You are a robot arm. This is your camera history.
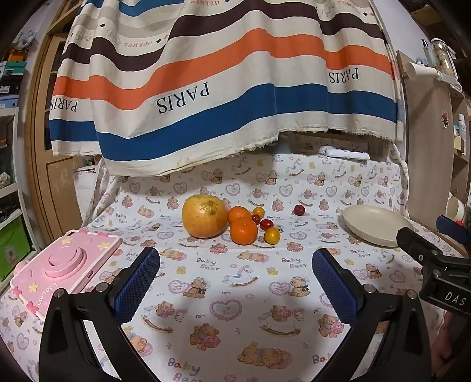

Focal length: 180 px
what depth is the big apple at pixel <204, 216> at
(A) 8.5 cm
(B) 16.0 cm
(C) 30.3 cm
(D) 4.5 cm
(C)
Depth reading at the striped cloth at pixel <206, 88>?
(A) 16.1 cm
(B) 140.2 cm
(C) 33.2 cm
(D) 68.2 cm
(C)
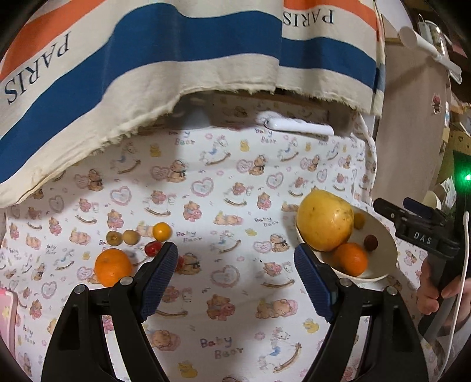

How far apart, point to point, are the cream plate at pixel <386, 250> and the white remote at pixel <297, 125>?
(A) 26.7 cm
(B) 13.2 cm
(A)
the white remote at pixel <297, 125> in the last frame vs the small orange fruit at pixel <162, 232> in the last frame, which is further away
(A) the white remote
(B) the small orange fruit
(A)
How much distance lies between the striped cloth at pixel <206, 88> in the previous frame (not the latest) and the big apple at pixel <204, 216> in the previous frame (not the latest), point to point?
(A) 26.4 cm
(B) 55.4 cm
(A)
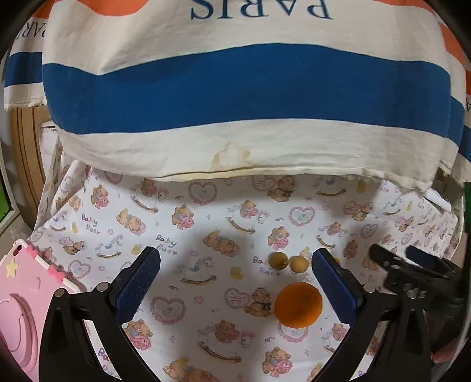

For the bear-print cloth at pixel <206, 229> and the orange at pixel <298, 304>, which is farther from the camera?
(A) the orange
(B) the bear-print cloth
(B)
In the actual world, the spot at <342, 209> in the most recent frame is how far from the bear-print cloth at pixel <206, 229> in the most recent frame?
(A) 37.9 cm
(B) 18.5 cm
(B)
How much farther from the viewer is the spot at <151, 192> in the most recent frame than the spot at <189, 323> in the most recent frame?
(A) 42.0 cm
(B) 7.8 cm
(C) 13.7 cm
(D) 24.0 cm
(B)
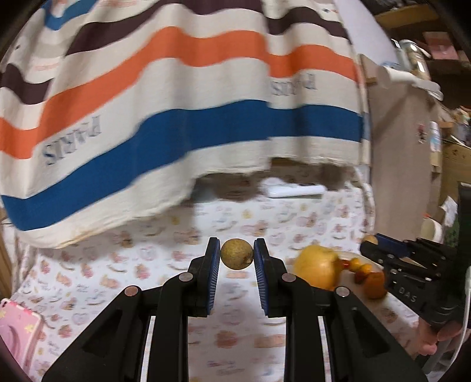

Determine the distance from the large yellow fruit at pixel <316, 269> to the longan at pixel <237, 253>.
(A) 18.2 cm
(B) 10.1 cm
(A)
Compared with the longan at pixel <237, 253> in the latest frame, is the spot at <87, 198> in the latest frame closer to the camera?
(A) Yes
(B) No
(B)
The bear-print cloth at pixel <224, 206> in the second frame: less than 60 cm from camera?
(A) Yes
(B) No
(A)
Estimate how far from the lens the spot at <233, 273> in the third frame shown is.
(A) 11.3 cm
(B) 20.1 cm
(B)
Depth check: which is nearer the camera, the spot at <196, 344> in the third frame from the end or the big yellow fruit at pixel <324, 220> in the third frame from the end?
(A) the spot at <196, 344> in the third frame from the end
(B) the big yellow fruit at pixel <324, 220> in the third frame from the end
(A)
